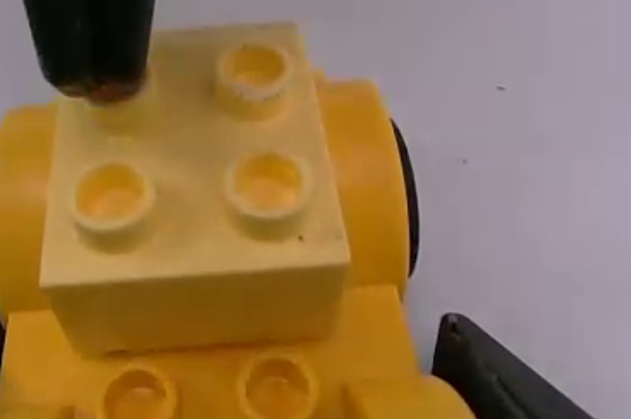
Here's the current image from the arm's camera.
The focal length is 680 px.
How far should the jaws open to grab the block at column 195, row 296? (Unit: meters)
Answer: Around 0.033 metres, I'd say.
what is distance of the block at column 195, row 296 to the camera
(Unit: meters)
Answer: I'd estimate 0.075 metres.
